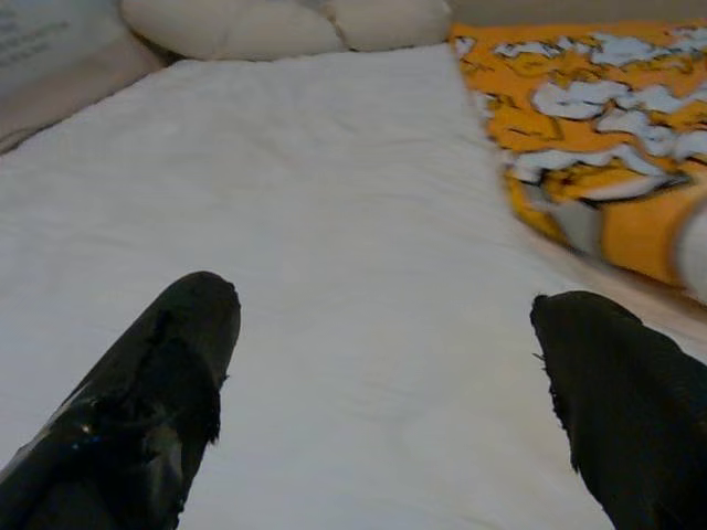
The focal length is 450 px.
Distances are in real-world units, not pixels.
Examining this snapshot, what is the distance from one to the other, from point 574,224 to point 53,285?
45.2 centimetres

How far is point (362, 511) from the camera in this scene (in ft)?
0.753

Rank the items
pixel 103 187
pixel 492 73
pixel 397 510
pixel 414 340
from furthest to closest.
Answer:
pixel 492 73
pixel 103 187
pixel 414 340
pixel 397 510

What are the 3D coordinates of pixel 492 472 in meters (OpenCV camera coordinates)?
(0.074, 0.111, 0.240)

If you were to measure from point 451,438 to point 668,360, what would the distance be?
0.207 meters

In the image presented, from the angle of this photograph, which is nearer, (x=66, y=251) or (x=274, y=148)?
(x=66, y=251)

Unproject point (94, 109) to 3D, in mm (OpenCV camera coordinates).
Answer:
(-457, -274, 795)

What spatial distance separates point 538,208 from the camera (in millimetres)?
416

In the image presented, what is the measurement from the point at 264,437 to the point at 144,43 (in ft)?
3.467

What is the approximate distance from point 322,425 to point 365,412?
0.027 meters

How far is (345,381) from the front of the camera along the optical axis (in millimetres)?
292

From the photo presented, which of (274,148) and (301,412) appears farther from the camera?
(274,148)

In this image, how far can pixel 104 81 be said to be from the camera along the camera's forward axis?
35.14 inches

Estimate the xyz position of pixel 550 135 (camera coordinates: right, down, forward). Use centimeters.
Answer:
(24.2, -15.8, 54.9)

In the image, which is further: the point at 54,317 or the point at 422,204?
the point at 422,204

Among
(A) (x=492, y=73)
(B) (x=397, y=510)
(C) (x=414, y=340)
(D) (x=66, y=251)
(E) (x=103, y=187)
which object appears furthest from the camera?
(A) (x=492, y=73)

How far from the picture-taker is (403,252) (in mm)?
398

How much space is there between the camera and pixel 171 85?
2.850 feet

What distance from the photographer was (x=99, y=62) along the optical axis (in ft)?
2.940

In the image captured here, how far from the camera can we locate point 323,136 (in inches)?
24.65

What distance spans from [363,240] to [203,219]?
17.7 cm

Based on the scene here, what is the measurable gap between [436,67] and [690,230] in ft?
2.081

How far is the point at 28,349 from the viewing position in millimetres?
339
